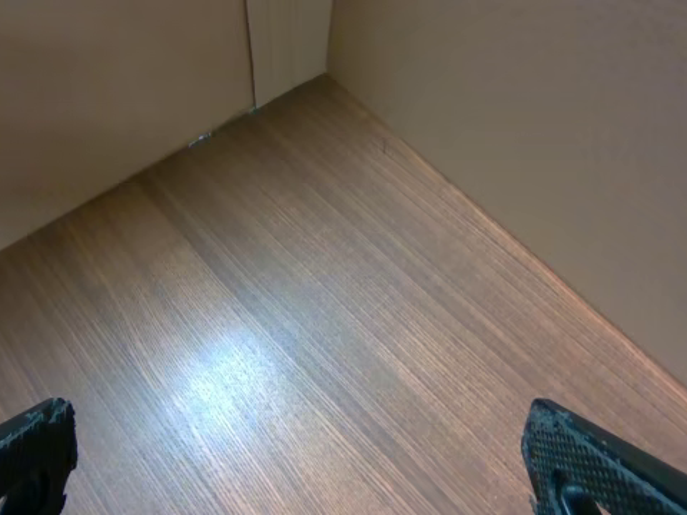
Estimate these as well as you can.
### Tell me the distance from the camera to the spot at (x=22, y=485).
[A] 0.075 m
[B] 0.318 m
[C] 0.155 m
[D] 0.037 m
[A]

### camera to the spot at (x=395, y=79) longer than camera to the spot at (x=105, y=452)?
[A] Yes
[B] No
[A]

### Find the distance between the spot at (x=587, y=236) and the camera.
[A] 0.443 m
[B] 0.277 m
[A]

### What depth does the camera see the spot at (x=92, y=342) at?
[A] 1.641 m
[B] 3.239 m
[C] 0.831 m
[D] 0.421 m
[D]

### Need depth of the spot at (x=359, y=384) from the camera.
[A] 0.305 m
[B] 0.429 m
[B]

